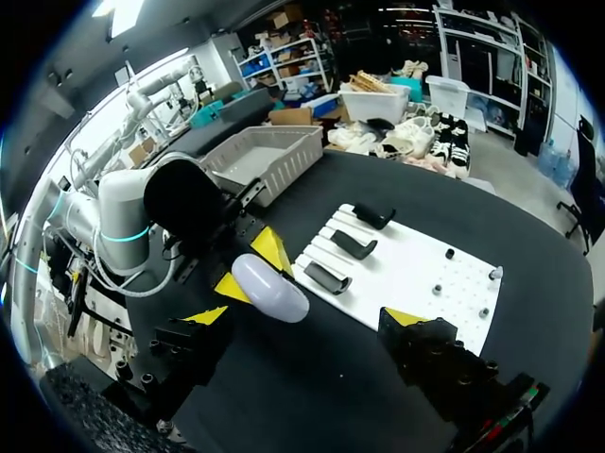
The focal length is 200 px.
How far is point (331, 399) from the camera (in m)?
0.177
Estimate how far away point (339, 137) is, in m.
0.928
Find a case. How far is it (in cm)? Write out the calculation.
Location: (270, 288)
Opposite edges: (255, 306), (281, 274)
Apparent size = sqrt((281 - 255)^2 + (306 - 274)^2) = 41 px
True size ≈ 2.5 cm
Distance = focal length * true size / apparent size = 200 * 2.5 / 41 = 12.2 cm
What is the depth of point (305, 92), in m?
2.730
